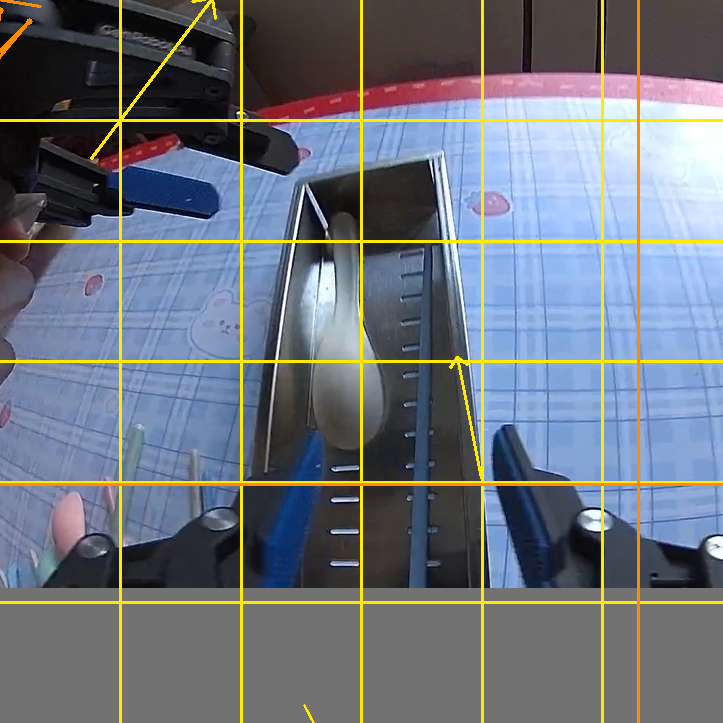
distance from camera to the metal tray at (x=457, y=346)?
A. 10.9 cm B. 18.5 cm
B. 18.5 cm
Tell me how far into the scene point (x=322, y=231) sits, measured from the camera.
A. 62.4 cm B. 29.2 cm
B. 29.2 cm
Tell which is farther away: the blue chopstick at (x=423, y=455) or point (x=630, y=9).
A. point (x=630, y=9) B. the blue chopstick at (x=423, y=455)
A. point (x=630, y=9)
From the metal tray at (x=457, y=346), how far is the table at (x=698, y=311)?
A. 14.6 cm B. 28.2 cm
A. 14.6 cm
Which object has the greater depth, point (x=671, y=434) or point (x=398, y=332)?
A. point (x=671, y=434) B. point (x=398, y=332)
B. point (x=398, y=332)
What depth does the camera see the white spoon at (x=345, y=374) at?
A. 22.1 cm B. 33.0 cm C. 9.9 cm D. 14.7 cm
A. 22.1 cm
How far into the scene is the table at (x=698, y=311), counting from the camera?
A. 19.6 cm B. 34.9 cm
A. 19.6 cm
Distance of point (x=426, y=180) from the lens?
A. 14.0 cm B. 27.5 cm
B. 27.5 cm
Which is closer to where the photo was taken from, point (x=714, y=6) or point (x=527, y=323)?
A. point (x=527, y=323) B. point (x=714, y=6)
A. point (x=527, y=323)
